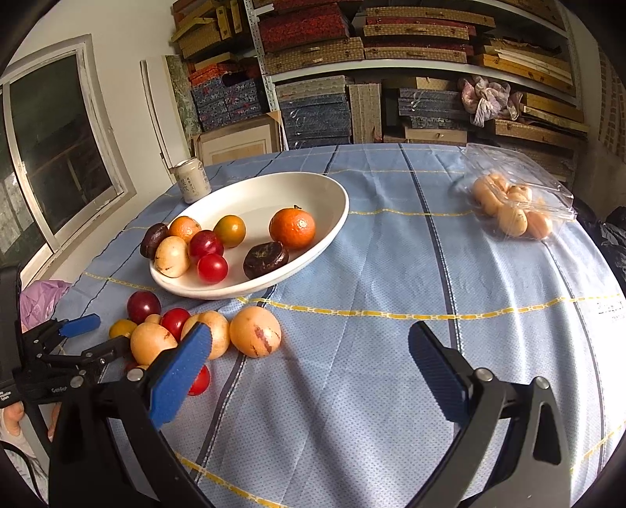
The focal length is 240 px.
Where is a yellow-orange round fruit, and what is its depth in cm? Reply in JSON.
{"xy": [292, 226], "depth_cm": 22.4}
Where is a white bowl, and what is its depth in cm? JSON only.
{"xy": [255, 200], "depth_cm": 36.6}
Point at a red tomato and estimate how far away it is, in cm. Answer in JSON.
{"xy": [198, 390], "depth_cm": 14.2}
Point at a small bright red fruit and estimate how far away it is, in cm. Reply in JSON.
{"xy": [211, 265], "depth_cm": 22.0}
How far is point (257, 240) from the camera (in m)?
0.281
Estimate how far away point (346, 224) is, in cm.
29.1
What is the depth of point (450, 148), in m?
0.487
